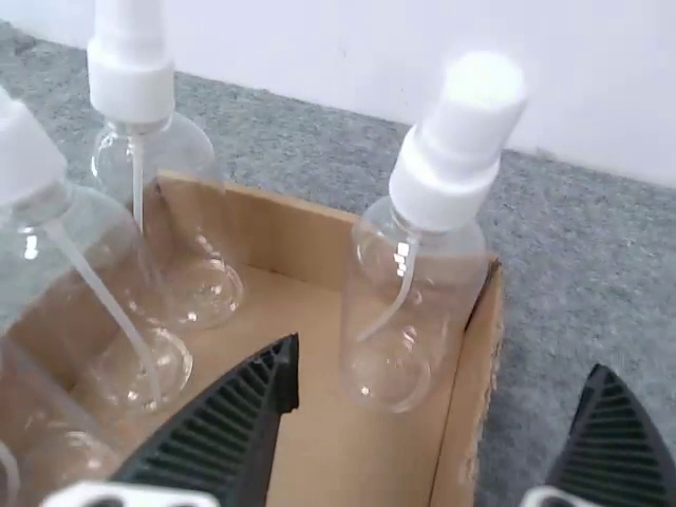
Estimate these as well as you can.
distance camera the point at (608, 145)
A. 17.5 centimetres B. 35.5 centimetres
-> B
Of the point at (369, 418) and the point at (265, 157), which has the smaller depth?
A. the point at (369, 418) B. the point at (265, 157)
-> A
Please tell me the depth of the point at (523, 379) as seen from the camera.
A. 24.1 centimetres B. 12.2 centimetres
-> A
